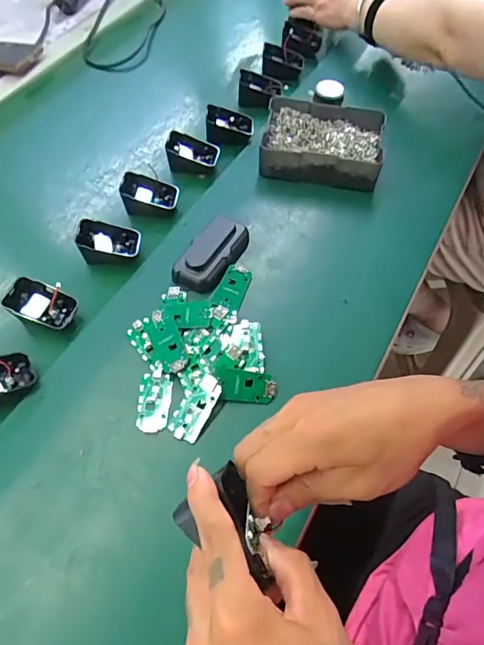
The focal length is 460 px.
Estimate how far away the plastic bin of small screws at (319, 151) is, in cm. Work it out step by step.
Edge pixels: (261, 140), (383, 157)
True size: about 16.9 cm
Apparent size = sqrt((383 - 261)^2 + (157 - 140)^2) = 123 px
Distance from the camera = focal length * true size / apparent size = 460 * 16.9 / 123 = 63.2 cm
